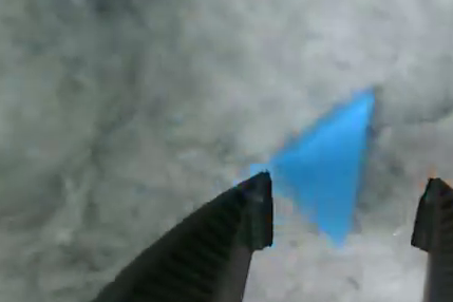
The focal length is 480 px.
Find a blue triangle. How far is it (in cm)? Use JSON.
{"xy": [327, 166], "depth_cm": 14.1}
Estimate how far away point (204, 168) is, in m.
0.148
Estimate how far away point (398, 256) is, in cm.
15.3
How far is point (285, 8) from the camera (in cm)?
13.2
